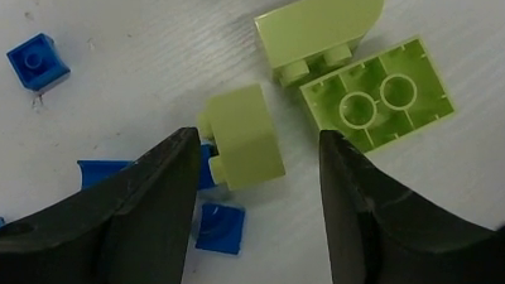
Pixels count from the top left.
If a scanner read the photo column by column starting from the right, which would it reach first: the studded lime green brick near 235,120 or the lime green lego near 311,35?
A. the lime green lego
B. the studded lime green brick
A. the lime green lego
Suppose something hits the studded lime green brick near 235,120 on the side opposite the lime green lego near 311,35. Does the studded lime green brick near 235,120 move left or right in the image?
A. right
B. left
A. right
